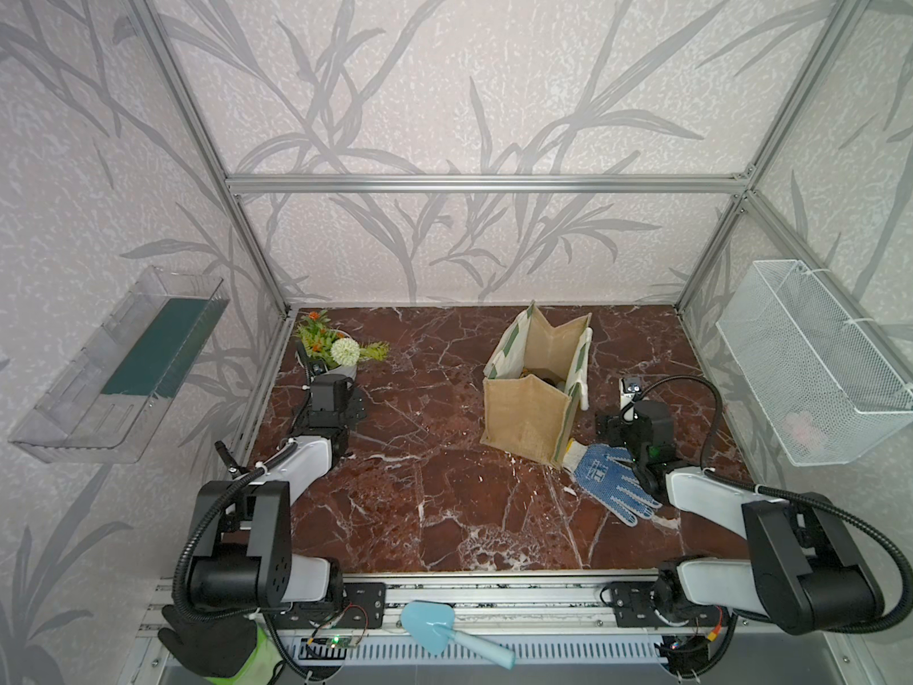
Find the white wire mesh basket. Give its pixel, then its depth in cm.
(805, 389), 80.7 cm
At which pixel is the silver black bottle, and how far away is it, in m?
(234, 468), 0.745 m
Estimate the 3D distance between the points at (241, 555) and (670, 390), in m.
0.974
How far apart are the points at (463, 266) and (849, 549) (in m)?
0.941
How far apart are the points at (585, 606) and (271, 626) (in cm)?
54.7
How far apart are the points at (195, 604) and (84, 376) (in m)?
0.419
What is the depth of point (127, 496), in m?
0.715
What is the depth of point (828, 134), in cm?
77.8
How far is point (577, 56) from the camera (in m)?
0.789
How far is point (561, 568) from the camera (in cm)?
79.7
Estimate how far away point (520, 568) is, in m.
0.796
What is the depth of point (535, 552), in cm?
81.0
